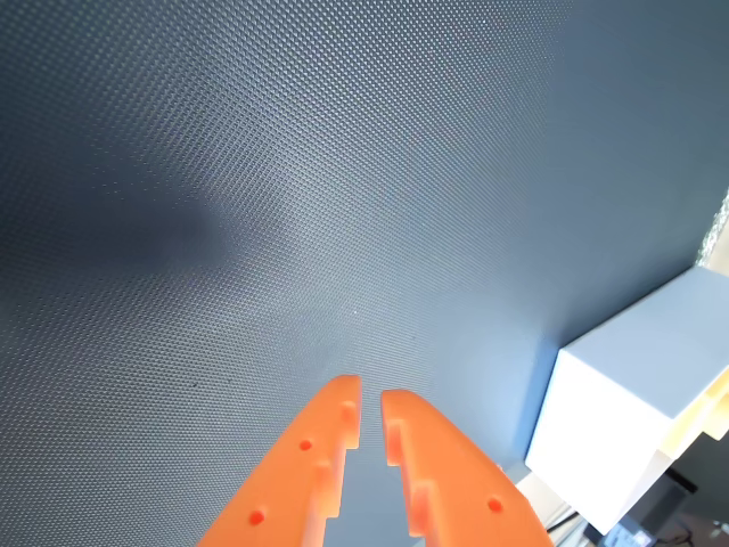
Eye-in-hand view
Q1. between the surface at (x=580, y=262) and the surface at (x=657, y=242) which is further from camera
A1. surface at (x=657, y=242)

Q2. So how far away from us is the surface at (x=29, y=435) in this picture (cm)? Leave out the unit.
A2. 14.8

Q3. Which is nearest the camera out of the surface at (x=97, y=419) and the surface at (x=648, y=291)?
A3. surface at (x=97, y=419)

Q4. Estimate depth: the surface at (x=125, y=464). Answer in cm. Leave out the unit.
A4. 17.7

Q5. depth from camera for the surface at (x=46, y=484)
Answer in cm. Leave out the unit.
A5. 16.1

